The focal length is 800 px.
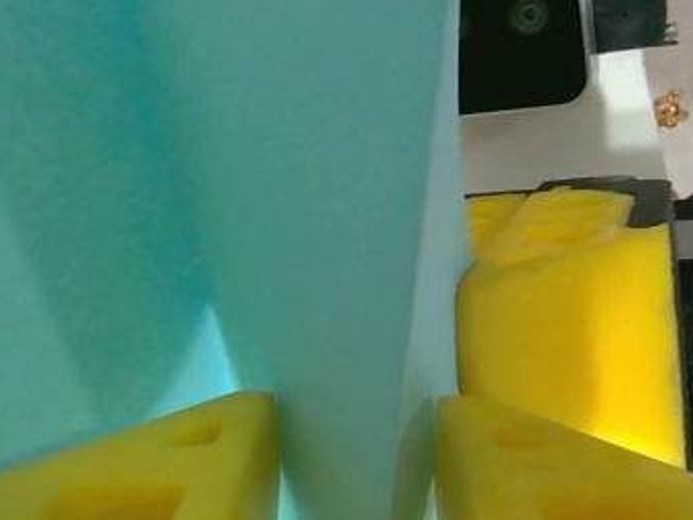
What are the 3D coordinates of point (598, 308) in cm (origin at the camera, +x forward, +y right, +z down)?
(10.6, 3.3, 0.6)

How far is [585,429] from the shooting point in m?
0.103

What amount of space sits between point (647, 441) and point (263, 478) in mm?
52

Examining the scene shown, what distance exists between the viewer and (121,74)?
0.388 feet

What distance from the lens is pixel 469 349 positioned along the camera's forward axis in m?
0.100

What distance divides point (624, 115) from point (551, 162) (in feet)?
0.067

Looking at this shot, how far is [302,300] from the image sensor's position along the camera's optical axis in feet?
0.294

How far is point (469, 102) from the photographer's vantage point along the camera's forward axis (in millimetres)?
178

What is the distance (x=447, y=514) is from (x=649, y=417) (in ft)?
0.119

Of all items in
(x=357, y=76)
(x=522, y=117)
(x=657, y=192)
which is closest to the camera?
(x=357, y=76)

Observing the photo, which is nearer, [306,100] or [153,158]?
[306,100]

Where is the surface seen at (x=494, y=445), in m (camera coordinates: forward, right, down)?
(0.078, 0.014, 0.018)

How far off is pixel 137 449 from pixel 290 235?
2.7 centimetres

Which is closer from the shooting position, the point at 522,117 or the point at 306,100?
the point at 306,100

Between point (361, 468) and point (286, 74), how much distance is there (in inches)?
1.68

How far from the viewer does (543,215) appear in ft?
0.440

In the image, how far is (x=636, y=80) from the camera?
0.611 feet

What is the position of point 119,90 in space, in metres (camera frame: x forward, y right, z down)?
(0.118, -0.034, -0.025)

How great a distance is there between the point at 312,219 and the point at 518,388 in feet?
0.118

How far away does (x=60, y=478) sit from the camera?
0.071 meters

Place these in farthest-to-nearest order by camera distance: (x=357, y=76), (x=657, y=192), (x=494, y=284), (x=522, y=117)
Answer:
(x=522, y=117), (x=657, y=192), (x=494, y=284), (x=357, y=76)

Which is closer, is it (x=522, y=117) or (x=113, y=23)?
(x=113, y=23)

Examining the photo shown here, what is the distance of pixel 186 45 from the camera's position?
0.330 feet
